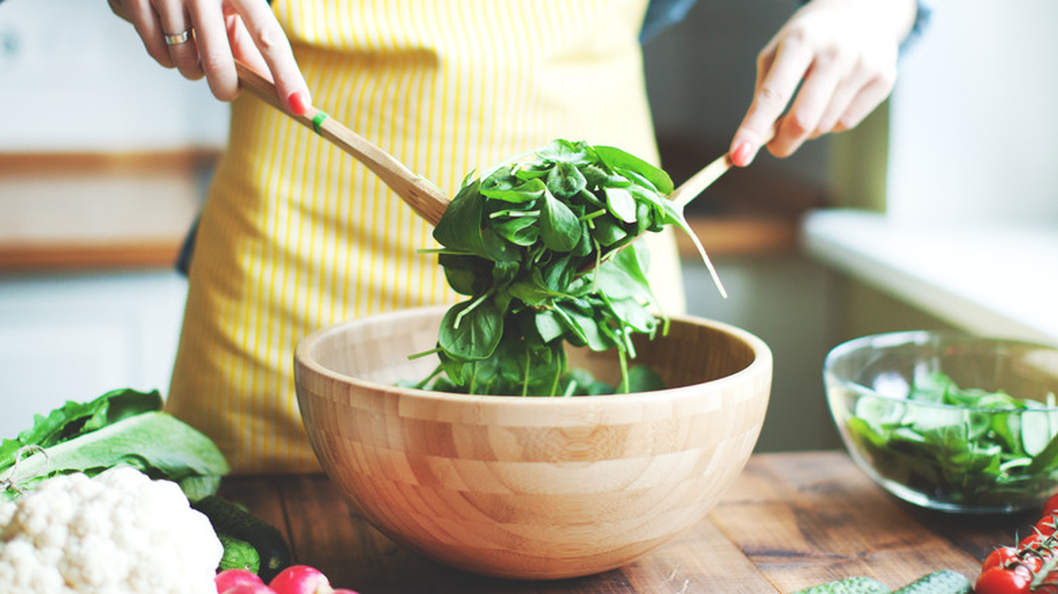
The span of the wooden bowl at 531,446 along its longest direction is 0.251 metres.
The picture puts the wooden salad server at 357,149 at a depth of 0.953 metres.
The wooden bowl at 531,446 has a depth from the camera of 0.825 metres.
